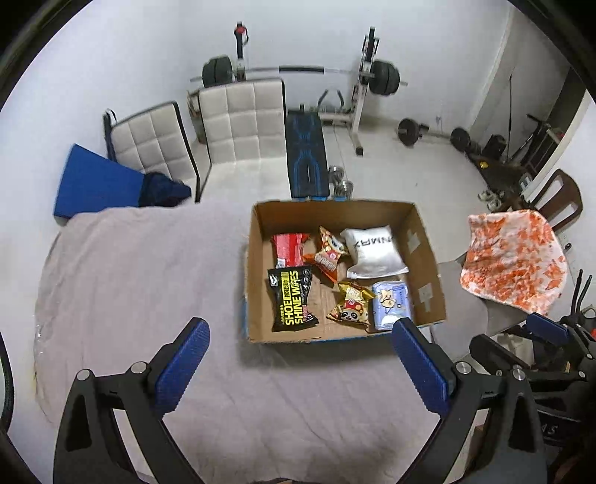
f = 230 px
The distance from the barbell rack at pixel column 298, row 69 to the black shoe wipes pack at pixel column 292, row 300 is 169 cm.
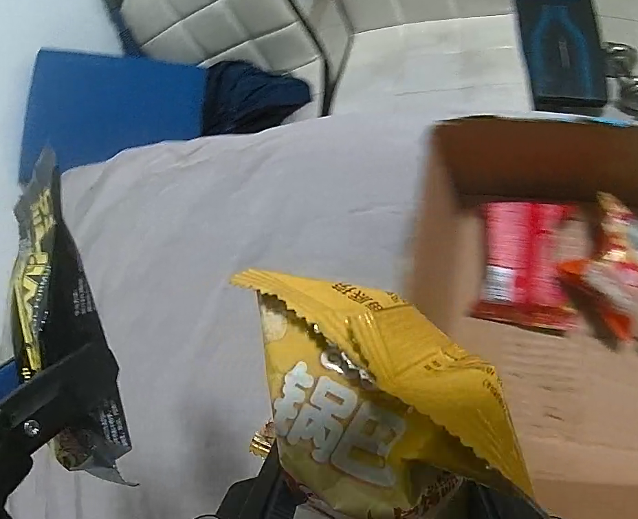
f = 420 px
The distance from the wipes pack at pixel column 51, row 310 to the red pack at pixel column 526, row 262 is 30 cm.
